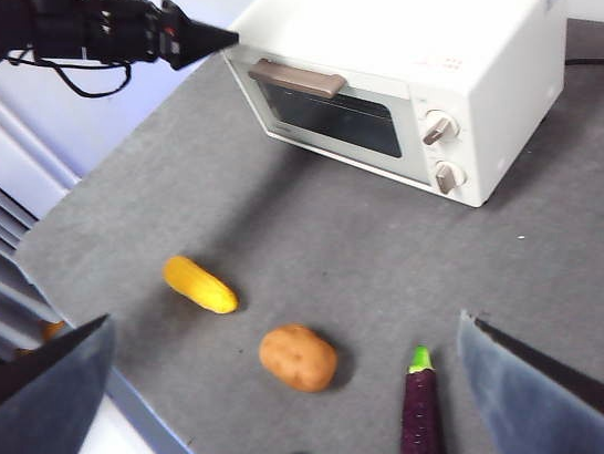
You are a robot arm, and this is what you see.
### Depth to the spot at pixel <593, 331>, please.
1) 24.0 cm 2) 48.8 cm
2)

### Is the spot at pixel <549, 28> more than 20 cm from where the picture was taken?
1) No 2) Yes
2)

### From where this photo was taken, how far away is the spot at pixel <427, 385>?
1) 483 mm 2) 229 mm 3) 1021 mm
1)

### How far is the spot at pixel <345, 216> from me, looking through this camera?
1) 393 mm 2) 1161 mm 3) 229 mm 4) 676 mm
4)

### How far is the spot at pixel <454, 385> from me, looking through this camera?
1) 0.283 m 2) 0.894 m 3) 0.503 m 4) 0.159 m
3)

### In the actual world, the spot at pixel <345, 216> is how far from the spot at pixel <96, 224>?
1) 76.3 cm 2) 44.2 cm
2)

